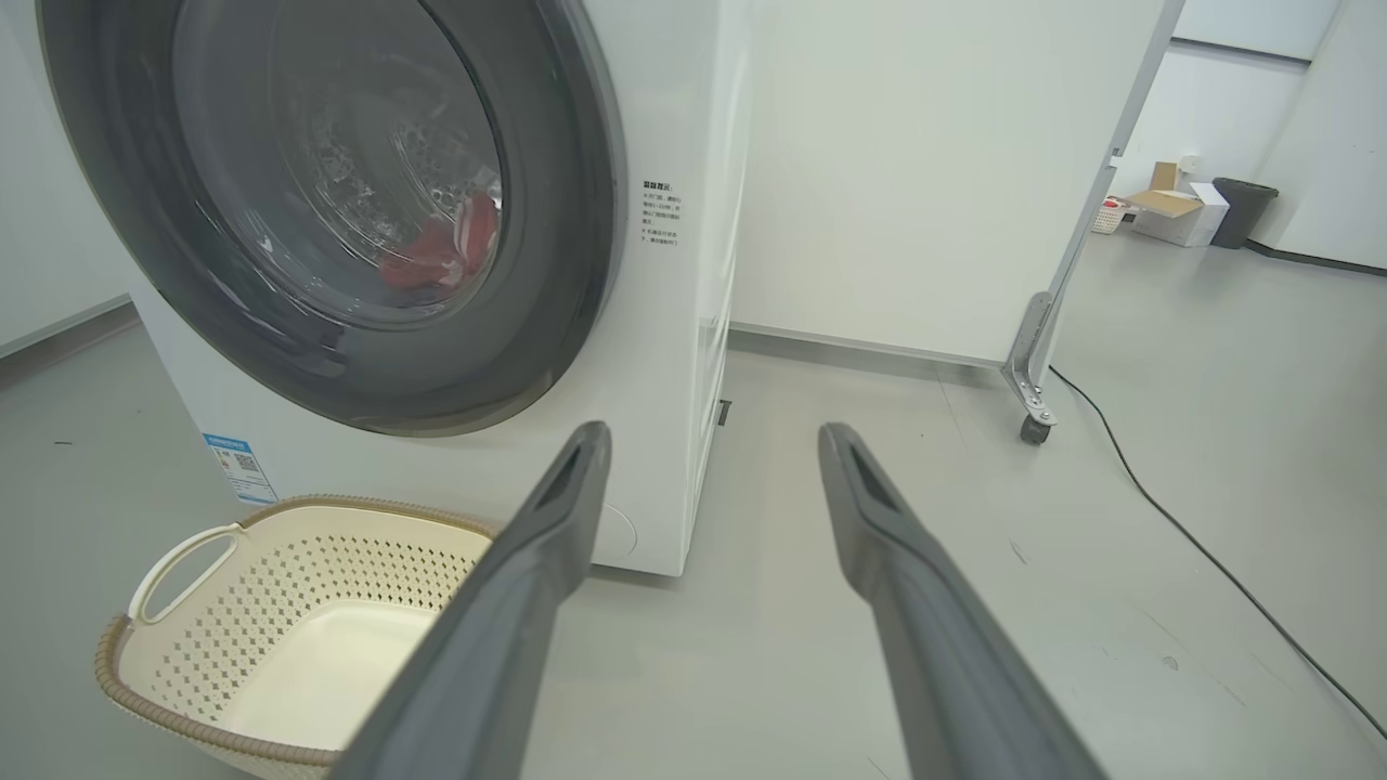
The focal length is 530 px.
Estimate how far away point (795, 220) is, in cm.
94.0
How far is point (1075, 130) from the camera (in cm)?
79.6
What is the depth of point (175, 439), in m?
0.794
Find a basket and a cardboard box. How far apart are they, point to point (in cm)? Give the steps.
Basket: at (262, 662), depth ≈ 49.8 cm
Cardboard box: at (1177, 215), depth ≈ 217.9 cm
Gap in the image plane ≈ 274.8 cm
Depth gap = 217.9 - 49.8 = 168.1 cm
Total distance = sqrt(gap in the image plane^2 + depth gap^2) = sqrt(274.8^2 + 168.1^2) = 322.1 cm
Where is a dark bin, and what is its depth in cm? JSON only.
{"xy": [1249, 196], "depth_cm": 219.1}
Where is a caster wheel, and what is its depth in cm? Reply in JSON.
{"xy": [1033, 431], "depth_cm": 91.6}
